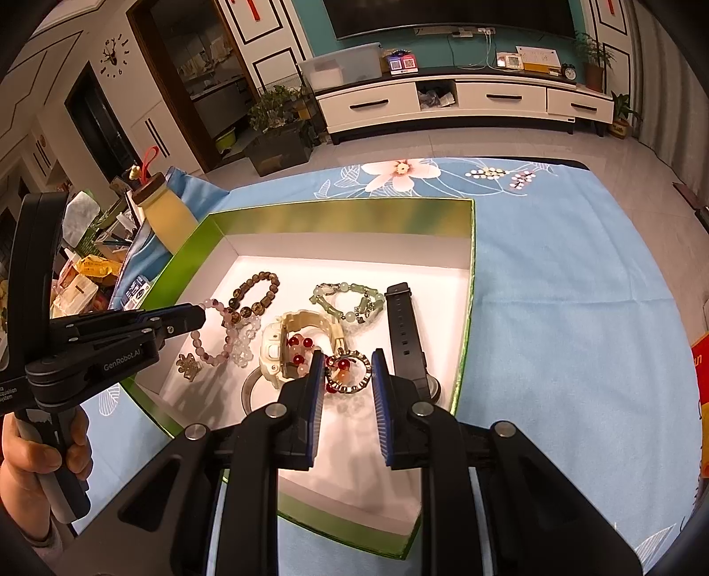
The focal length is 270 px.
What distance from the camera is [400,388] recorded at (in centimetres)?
9.3

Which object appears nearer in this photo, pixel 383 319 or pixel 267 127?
pixel 383 319

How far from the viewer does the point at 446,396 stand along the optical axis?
0.530 feet

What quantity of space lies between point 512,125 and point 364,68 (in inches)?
38.85

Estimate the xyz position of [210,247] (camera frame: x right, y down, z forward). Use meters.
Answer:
(-0.162, -0.047, 0.284)

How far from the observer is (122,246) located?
1.204 ft

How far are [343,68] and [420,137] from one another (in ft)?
2.08

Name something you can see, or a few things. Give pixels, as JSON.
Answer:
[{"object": "pale pink bead bracelet", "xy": [222, 327]}, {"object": "red bead bracelet", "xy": [341, 369]}]

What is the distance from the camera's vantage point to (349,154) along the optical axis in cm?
149.6

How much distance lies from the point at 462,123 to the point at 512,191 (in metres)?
1.52

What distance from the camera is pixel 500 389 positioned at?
15.4 cm

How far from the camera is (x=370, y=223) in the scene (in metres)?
0.22

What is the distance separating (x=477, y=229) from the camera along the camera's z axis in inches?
9.77

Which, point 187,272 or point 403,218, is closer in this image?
point 403,218

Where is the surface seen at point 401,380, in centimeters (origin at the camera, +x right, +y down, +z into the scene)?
(1.9, 3.5, 9.8)

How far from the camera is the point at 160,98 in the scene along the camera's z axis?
1.55m

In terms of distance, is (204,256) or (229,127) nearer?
(204,256)

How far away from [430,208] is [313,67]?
1.65 m
